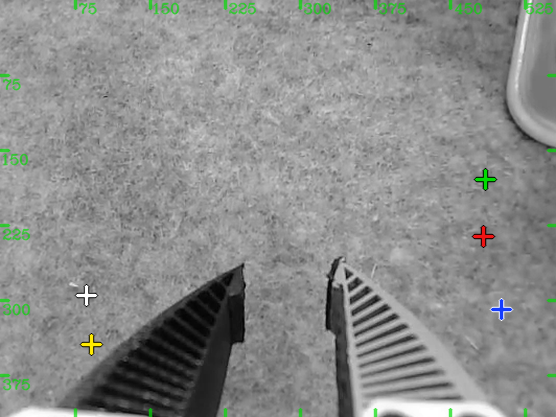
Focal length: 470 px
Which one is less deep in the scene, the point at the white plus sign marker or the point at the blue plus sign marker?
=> the point at the blue plus sign marker
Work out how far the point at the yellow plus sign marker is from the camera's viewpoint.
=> 152 millimeters
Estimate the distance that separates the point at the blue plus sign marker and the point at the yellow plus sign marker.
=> 125 millimeters
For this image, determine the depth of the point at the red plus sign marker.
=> 142 millimeters
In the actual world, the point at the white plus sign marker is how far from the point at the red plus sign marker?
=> 128 millimeters
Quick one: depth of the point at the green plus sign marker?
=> 146 millimeters
